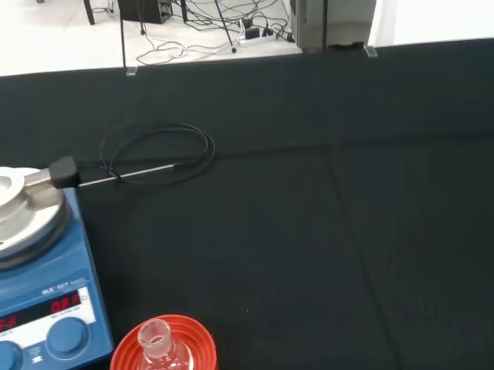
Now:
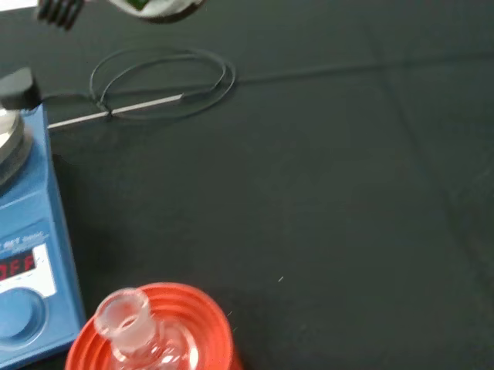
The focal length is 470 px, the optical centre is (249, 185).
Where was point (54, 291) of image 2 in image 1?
[94, 320]
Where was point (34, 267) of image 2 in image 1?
[79, 302]
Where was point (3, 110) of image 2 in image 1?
[53, 188]
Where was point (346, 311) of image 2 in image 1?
[290, 333]
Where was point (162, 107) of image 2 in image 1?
[159, 174]
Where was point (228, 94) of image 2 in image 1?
[210, 165]
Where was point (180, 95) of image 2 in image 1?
[172, 165]
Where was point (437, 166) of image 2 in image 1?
[358, 230]
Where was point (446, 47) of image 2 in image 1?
[374, 133]
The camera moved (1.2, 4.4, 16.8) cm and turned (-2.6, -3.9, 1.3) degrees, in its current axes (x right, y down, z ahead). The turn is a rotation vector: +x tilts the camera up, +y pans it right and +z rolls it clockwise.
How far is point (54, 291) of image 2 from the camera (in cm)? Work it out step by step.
Match in image 1: (94, 320)
Lens distortion: small
With the camera's turn undone = (94, 320) rotated by (2.6, 3.9, -1.3) degrees = (133, 298)
Shift in x = 133 - 54 = 79 px
Pixels from centre = 133 - 249 = -116 px
Depth = (focal length × move right - pixels from centre × move ahead) / shift = (470 × 1.2 - (-116) × 16.8) / 79 = (564 - (-1948.8)) / 79 = 2512.8 / 79 = 31.8 cm
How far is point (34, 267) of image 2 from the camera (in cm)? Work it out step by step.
Match in image 1: (79, 302)
Lens distortion: small
With the camera's turn undone = (79, 302) rotated by (2.6, 3.9, -1.3) degrees = (118, 281)
Shift in x = 118 - 34 = 84 px
Pixels from centre = 118 - 249 = -131 px
Depth = (focal length × move right - pixels from centre × move ahead) / shift = (470 × 1.2 - (-131) × 16.8) / 84 = (564 - (-2200.8)) / 84 = 2764.8 / 84 = 32.9 cm
